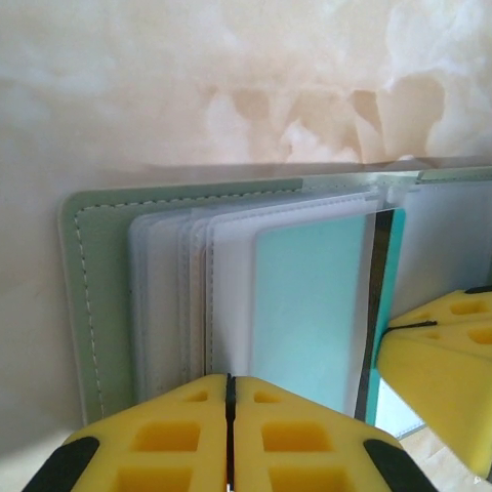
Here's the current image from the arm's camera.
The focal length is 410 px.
Relative to where the gripper currently aims, the teal credit card near (315, 337) lies one inch to the right and zero inches up.
